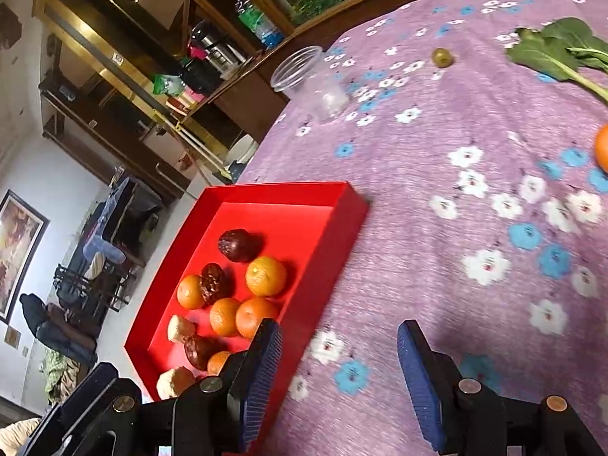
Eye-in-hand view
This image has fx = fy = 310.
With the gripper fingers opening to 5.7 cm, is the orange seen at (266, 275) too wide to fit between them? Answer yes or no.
No.
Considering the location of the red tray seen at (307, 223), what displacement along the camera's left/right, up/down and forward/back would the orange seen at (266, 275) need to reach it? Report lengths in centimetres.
right 2.8; up 4.2; forward 4.2
